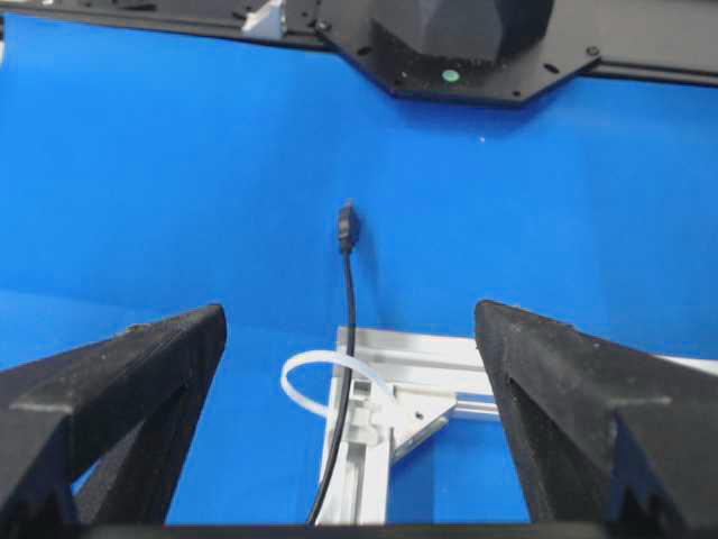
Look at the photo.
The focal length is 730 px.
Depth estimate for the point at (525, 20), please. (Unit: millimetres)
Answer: 498 mm from the camera.
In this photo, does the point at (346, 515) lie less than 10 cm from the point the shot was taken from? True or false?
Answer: false
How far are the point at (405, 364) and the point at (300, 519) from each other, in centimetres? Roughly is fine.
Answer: That's roughly 8 cm.
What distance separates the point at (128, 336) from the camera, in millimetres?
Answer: It's about 124 mm away.
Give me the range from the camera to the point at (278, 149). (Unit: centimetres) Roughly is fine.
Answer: It's roughly 46 cm from the lens.
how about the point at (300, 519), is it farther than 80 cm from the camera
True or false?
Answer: false
